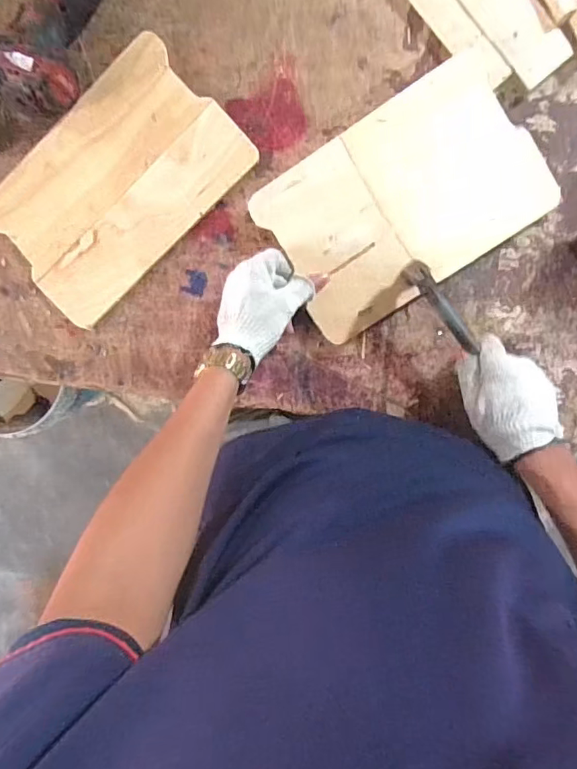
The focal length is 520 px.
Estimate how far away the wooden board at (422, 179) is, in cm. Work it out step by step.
Edges: (308, 310), (544, 157)
Real span ≈ 29.9 cm
Apparent span = √((544 - 308)² + (310 - 157)²) = 281 px
Depth = focal length × real span / apparent span = 520 × 29.9 / 281 = 55.3 cm
